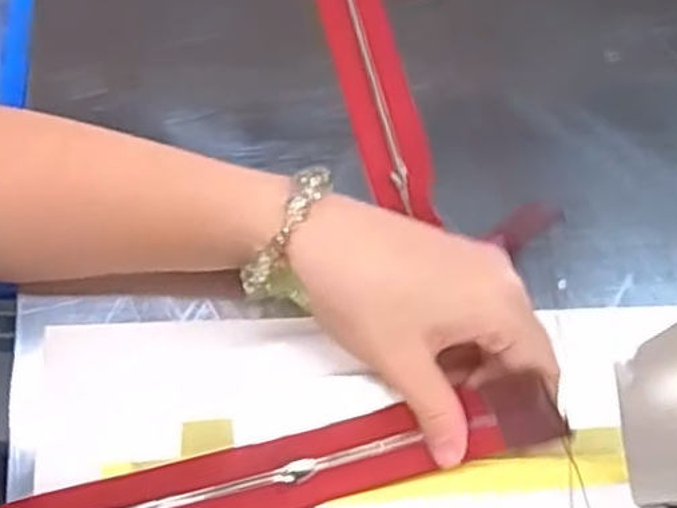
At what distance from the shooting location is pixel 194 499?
360mm

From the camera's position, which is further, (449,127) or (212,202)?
(449,127)

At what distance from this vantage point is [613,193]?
0.416 m

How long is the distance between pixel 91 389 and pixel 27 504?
5.5 centimetres

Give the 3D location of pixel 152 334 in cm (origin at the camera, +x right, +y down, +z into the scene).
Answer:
(-8.5, 3.7, 38.9)

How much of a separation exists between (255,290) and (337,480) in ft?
0.304

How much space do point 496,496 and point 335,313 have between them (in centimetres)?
11.2

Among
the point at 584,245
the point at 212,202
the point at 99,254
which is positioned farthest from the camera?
the point at 584,245

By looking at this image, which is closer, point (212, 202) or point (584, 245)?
point (212, 202)

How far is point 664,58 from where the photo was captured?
17.44 inches

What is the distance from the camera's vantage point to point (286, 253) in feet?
1.052

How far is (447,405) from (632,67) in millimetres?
212

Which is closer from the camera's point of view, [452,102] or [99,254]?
[99,254]

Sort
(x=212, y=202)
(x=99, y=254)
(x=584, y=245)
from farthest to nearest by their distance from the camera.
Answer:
(x=584, y=245) > (x=99, y=254) > (x=212, y=202)

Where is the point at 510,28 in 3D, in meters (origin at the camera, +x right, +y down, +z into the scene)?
(0.089, -0.117, 0.451)

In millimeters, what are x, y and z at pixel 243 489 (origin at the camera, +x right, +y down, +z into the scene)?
(-40, 99, 361)

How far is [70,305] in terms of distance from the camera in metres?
0.394

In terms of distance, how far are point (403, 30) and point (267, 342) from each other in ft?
0.582

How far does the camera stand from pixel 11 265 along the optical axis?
14.50 inches

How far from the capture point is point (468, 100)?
43.9cm

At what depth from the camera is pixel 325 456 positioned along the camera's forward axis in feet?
1.200

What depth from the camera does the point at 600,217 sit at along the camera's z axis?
16.16 inches
